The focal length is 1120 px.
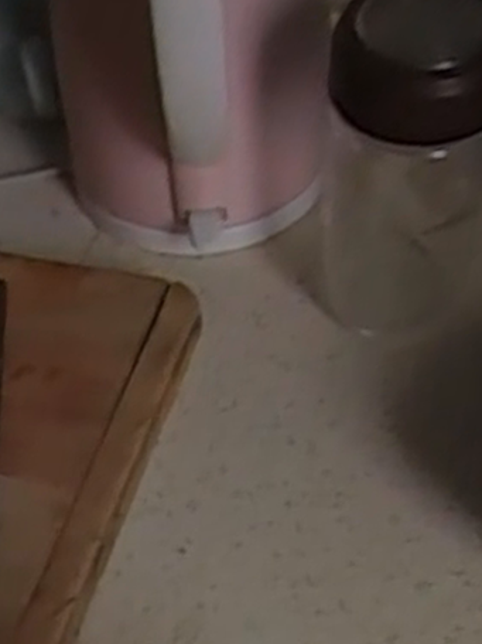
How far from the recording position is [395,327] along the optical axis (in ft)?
1.938

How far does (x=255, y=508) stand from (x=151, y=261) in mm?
179

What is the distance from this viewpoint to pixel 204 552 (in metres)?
0.507

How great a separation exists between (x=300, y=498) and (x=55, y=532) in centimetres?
12.0

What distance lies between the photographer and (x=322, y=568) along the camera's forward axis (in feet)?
1.653

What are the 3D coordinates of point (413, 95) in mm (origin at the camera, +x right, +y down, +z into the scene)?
(71, -93, 487)

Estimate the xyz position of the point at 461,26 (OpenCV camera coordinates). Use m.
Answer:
(0.091, -0.122, 0.495)

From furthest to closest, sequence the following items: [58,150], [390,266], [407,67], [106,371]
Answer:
[58,150] > [390,266] > [106,371] > [407,67]

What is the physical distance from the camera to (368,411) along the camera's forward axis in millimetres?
563

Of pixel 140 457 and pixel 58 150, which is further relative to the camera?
pixel 58 150

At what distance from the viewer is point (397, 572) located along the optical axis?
0.499 meters

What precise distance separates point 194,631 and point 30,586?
0.075 meters

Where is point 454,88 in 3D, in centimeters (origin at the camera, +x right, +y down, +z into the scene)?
(8.7, -9.4, 48.2)

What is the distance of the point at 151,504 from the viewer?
533mm

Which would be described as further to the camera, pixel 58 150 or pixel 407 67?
pixel 58 150

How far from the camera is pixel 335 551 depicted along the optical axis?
509mm

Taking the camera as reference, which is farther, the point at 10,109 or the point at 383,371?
the point at 10,109

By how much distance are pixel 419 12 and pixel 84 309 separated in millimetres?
213

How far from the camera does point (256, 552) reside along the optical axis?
1.664 ft

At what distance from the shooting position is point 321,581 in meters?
0.499

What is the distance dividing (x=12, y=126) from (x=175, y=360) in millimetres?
249

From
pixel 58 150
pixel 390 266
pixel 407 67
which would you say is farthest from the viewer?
pixel 58 150

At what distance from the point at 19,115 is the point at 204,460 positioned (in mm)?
287
